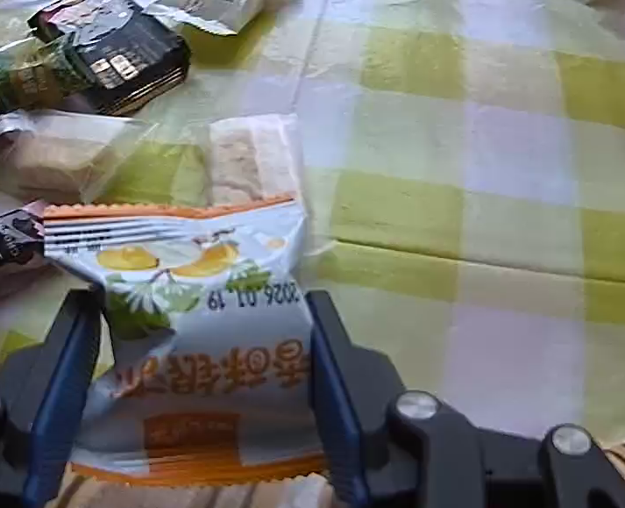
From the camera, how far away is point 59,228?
0.364 feet

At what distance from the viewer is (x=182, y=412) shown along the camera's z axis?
10.3cm

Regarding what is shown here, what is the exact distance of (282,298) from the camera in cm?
11.0

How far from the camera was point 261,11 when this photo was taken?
0.302 metres

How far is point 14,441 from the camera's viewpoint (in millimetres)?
71

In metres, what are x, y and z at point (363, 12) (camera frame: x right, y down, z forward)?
(0.035, -0.141, 0.299)

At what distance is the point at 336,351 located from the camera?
0.336 ft

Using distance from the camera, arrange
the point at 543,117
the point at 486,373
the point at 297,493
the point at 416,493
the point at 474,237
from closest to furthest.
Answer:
the point at 416,493 < the point at 297,493 < the point at 486,373 < the point at 474,237 < the point at 543,117

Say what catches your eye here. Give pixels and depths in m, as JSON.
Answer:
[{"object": "checkered tablecloth", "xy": [542, 57], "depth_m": 0.276}, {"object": "snack packets", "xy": [95, 57], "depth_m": 0.264}, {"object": "orange-and-white packet", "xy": [200, 311], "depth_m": 0.103}]

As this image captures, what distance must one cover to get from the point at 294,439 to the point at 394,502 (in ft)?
0.123

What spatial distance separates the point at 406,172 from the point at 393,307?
0.065m

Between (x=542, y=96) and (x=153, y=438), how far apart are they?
24.9 cm

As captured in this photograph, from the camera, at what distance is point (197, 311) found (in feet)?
0.336

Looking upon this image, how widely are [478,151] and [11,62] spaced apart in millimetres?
252

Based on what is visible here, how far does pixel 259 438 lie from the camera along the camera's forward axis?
10.9cm

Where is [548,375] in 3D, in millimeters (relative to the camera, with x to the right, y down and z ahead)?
(90, 48, 187)

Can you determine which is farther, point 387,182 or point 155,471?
point 387,182

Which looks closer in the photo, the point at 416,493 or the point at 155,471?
the point at 416,493
